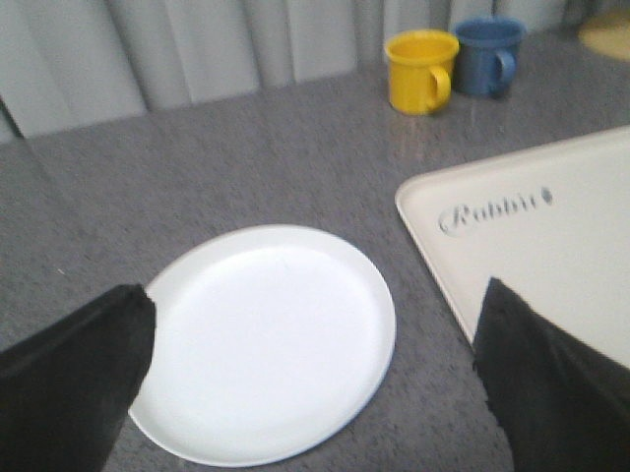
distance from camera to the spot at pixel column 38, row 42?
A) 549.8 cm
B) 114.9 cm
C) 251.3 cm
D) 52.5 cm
D) 52.5 cm
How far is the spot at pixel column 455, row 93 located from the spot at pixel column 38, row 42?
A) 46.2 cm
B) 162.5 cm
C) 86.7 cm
A) 46.2 cm
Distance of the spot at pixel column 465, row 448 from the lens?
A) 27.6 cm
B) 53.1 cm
A) 27.6 cm
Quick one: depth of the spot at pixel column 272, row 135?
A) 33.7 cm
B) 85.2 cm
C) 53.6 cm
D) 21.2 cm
C) 53.6 cm
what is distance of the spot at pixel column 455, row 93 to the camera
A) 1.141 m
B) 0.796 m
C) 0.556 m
C) 0.556 m
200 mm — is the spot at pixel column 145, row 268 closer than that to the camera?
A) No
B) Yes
A) No
